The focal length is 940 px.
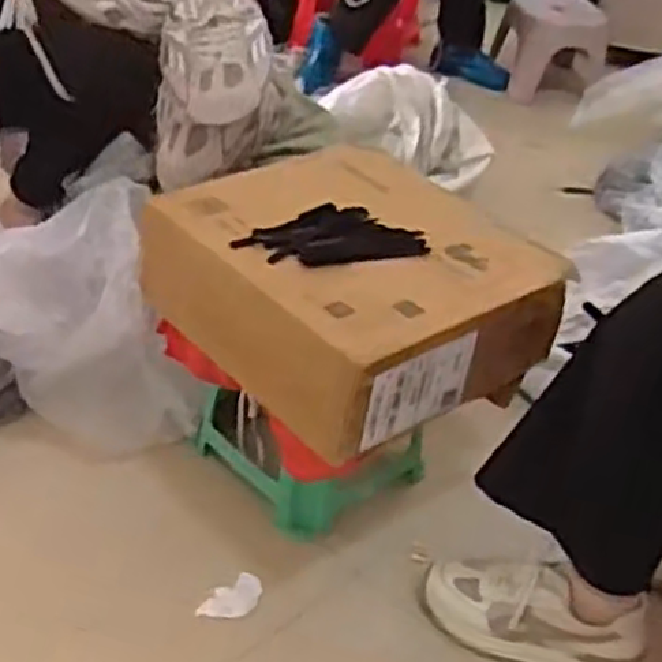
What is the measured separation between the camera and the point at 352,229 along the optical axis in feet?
3.661

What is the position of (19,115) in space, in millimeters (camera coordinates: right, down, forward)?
(-536, -371, 1616)

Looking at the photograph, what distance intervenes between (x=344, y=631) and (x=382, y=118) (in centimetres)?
124.3

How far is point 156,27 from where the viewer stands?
147.8cm

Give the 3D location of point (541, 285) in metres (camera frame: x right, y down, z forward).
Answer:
(0.233, -0.048, 1.099)

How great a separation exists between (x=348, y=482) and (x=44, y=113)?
0.872 metres

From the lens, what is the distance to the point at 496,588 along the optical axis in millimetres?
1080

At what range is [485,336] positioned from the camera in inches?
41.41

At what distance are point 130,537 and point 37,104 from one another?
81.7cm

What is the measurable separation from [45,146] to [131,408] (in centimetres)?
60.2

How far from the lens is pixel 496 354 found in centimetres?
108.7

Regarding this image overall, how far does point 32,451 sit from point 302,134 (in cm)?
83.1

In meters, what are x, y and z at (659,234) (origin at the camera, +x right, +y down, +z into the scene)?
(0.586, -0.168, 1.803)

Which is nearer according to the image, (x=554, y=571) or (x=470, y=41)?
(x=554, y=571)

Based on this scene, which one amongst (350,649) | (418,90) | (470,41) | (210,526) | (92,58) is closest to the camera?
(350,649)

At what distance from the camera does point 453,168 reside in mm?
2027

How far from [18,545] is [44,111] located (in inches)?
31.92

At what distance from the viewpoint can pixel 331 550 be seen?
1179 millimetres

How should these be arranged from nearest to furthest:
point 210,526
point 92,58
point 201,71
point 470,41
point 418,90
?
point 210,526 < point 201,71 < point 92,58 < point 418,90 < point 470,41

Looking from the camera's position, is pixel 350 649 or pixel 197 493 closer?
pixel 350 649

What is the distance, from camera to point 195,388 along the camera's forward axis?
1259mm

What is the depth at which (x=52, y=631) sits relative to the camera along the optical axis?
103.9cm

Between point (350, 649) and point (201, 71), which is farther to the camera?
point (201, 71)
